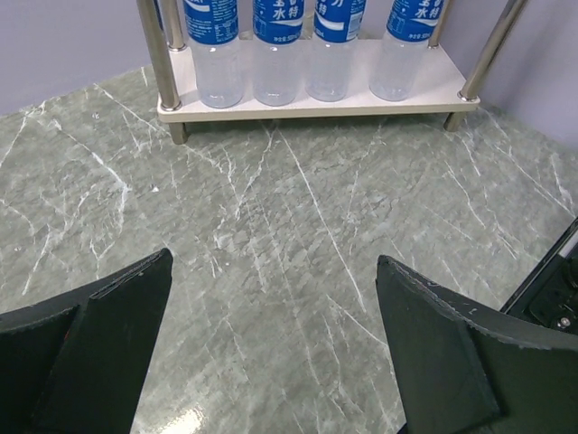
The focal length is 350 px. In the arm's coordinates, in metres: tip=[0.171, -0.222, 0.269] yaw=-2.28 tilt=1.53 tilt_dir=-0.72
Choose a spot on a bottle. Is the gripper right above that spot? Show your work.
Bottle: at (211, 18)
Spot straight below the gripper: (260, 392)
Offset right in the image ≈ -0.081 m
Offset up in the image ≈ 0.355 m
Image right, in the arm's axes = (cos(yaw), sin(yaw)) = (cos(-2.28), sin(-2.28)) = (-0.651, -0.759)
Image up, in the arm's axes = (-sin(yaw), cos(yaw)) = (0.759, -0.651)
Move = offset right × image right + offset up × image up = -0.081 × (-0.651, -0.759) + 0.355 × (0.759, -0.651) = (0.322, -0.170) m
New position = tip + move = (0.171, -0.222) + (0.322, -0.170) = (0.493, -0.392) m
Length of the move = √(0.322² + (-0.170)²) = 0.364 m
Lined up (within 0.02 m)? 0.364 ≥ 0.02, so no
